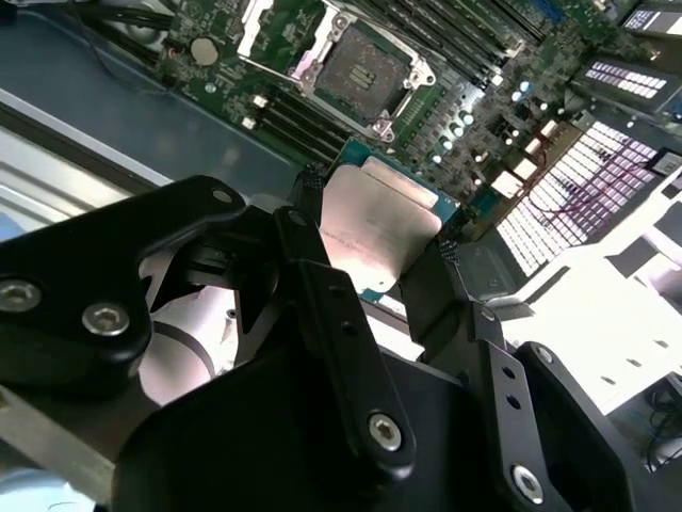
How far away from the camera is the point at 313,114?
0.352m

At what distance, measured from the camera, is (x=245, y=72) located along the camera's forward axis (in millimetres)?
336

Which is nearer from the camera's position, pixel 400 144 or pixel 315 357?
pixel 315 357

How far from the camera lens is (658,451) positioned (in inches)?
81.89

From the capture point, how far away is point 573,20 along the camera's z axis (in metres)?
0.294

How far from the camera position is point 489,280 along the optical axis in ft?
1.022

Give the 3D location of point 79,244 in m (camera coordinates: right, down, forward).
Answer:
(-0.045, -0.002, 0.073)

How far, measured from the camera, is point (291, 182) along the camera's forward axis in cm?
36.6

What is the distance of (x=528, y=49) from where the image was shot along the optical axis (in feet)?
1.071

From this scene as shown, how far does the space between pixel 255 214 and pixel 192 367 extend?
12.03 inches

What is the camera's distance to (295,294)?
0.281 feet

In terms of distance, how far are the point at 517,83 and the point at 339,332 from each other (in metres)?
0.335

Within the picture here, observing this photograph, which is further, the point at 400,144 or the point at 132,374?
the point at 400,144

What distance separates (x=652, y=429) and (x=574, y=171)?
2.308 meters

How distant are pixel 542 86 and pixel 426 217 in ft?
0.882

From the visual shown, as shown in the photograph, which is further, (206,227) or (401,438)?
(206,227)

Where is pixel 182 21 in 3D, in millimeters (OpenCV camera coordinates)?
(-119, -176, 318)

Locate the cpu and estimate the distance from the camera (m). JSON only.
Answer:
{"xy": [374, 218], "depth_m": 0.144}
